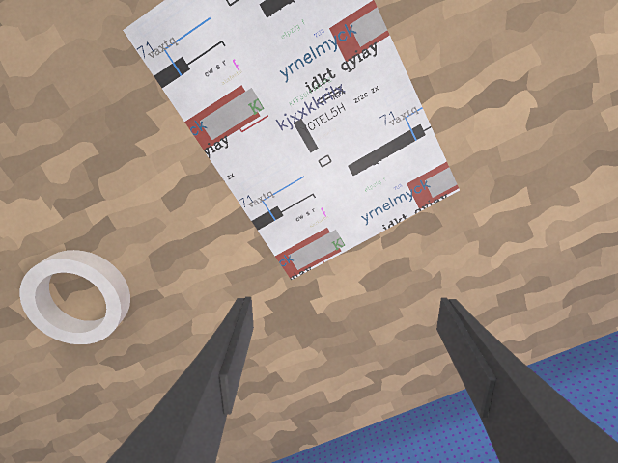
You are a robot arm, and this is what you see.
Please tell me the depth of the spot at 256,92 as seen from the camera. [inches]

about 14.1 inches

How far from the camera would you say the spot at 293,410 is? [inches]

about 19.5 inches

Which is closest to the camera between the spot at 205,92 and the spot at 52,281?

the spot at 205,92

